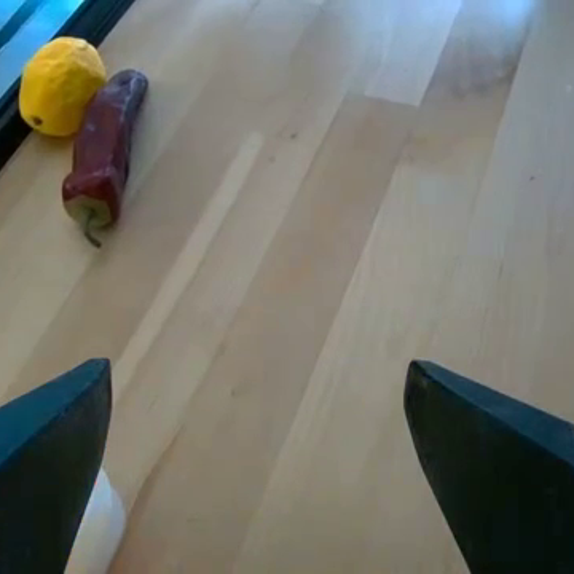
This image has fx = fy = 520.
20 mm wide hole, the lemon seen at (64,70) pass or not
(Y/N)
N
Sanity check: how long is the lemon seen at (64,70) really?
approximately 64 mm
